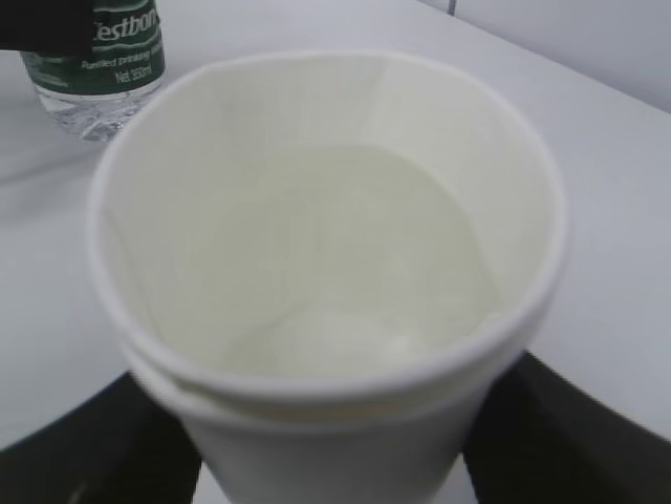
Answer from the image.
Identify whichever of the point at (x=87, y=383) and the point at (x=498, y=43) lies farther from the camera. point at (x=498, y=43)
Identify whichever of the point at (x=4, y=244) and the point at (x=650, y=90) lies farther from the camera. point at (x=650, y=90)
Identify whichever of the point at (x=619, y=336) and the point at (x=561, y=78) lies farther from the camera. point at (x=561, y=78)
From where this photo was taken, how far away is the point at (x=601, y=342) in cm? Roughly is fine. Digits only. 22
